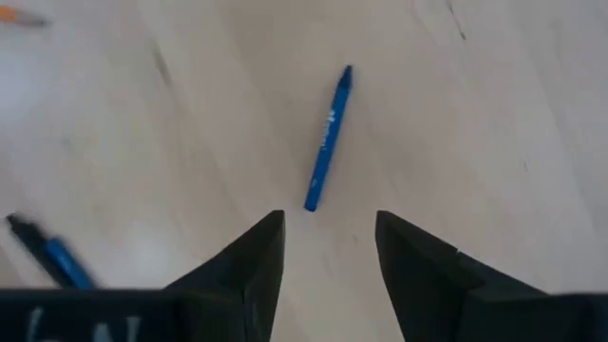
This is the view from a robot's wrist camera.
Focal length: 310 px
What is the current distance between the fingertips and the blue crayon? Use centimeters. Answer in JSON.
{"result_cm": 8.3}

